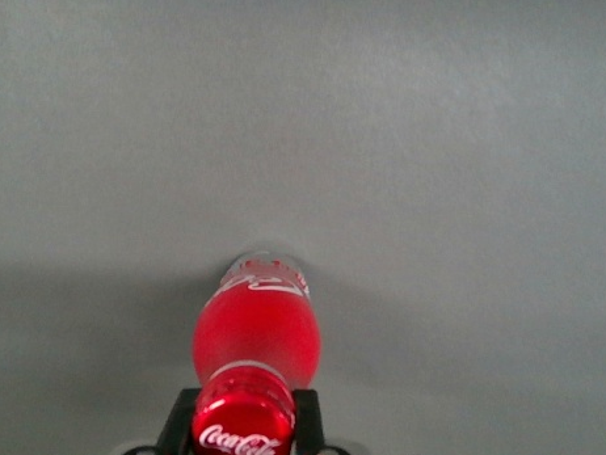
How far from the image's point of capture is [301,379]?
0.542 ft

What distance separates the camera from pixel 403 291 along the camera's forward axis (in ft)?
1.065

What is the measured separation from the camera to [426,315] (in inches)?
12.88

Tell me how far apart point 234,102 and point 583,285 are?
25.1 cm

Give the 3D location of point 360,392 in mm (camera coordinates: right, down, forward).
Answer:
(37, 108, 328)

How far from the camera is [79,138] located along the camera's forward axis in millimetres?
301

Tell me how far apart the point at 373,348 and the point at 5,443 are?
24.8cm

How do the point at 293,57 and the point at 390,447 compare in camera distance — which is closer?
the point at 293,57

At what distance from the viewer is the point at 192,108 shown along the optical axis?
305 mm

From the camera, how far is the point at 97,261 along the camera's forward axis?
308 mm

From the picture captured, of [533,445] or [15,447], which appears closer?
[15,447]

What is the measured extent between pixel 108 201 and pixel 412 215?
0.189 m

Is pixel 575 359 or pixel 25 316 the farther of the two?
pixel 575 359

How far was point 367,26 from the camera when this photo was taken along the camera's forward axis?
310 mm

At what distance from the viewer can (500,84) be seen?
31.9 cm

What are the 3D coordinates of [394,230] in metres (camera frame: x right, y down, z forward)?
(0.057, 0.002, 0.321)

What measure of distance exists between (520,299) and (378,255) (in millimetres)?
97

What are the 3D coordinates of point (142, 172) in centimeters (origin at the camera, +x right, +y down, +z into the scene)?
(-9.8, -3.4, 30.6)

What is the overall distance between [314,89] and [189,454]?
0.235 meters

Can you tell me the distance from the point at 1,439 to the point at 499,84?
0.390m

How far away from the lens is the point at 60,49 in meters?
0.296
